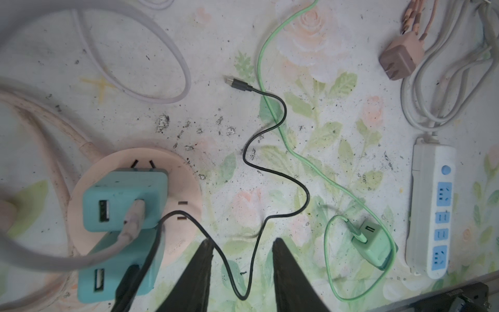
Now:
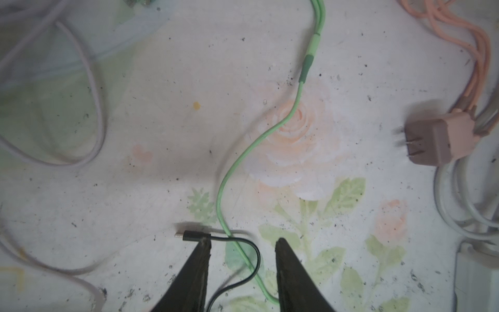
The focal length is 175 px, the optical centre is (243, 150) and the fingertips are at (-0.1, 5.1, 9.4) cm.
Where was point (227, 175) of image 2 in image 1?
[263, 47]
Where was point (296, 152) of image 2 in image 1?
[312, 43]
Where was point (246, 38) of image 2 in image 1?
out of view
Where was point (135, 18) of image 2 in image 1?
out of view
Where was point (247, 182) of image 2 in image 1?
[278, 57]
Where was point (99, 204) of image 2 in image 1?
[168, 46]
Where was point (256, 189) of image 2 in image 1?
[284, 63]
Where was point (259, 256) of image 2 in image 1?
[285, 112]
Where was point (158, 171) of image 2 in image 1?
[214, 31]
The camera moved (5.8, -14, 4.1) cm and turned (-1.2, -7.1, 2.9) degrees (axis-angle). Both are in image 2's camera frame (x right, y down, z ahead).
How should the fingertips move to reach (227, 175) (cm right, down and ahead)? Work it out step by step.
In image 1: (263, 47)
Lens distortion: small
Corrected for the turn = (263, 47) rotated by (1.2, 7.1, -2.9) degrees = (280, 38)
Shift in y = 38 − 175 = -137 px
Pixels from centre = 38 − 150 = -112 px
Depth = (focal length × move down − pixels from centre × move ahead) / shift = (175 × (-14) − (-112) × 4.1) / (-137) = (-2450 − (-459.2)) / (-137) = -1990.8 / (-137) = 14.5 cm
Right of the camera = (x − centre x) × depth / focal length = (227 − 243) × 14.5 / 175 = -1.3 cm
Down from the camera = (y − centre y) × depth / focal length = (175 − 150) × 14.5 / 175 = 2.1 cm
Offset = (right, down, depth) − fingertips = (-1.3, 2.1, 14.5) − (-0.1, 5.1, 9.4) = (-1.2, -3.0, 5.1) cm
Would the fingertips close on that exact spot? no
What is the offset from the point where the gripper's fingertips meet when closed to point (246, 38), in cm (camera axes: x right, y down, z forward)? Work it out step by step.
In image 1: out of view, so can't triangulate
Depth ≈ 15.7 cm
Right of the camera ≈ 0.3 cm
Down from the camera ≈ -9.4 cm
Offset = (right, down, depth) − fingertips = (0.3, -9.4, 15.7) − (-0.1, 5.1, 9.4) = (0.4, -14.5, 6.3) cm
Would the fingertips close on that exact spot? no
